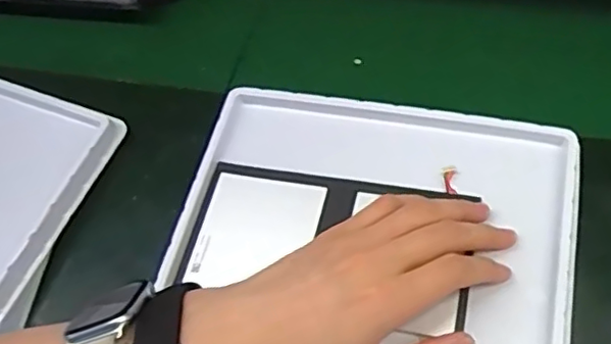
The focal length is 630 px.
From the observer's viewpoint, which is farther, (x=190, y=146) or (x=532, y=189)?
(x=190, y=146)

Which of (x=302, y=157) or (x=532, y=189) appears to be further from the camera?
(x=302, y=157)

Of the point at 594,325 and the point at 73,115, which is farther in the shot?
the point at 73,115

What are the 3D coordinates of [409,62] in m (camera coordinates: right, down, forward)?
(0.085, -0.088, 0.505)

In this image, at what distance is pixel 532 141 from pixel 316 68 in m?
0.188

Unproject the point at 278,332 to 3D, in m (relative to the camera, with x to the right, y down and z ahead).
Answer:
(-0.013, 0.081, 0.320)

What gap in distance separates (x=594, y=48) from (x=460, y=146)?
6.87 inches

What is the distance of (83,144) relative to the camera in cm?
46.9

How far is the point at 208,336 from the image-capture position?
32.0 cm

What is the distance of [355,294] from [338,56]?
0.247m

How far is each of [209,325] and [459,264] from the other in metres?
0.134

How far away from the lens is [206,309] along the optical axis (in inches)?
12.97

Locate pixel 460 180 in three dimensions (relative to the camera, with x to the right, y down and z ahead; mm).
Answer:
(99, 5, 393)

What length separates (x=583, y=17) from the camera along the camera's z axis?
49.1 cm

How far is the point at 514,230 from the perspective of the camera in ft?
1.215

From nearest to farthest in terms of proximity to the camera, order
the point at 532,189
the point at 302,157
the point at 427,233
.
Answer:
the point at 427,233 → the point at 532,189 → the point at 302,157

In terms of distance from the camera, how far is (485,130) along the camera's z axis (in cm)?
40.5

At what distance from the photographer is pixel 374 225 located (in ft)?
1.116

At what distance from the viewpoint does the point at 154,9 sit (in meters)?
0.561

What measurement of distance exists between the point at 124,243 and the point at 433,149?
0.225 meters

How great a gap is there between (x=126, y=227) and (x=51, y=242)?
0.049 m

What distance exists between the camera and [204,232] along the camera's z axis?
404mm

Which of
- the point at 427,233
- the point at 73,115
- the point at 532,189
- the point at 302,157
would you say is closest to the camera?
the point at 427,233
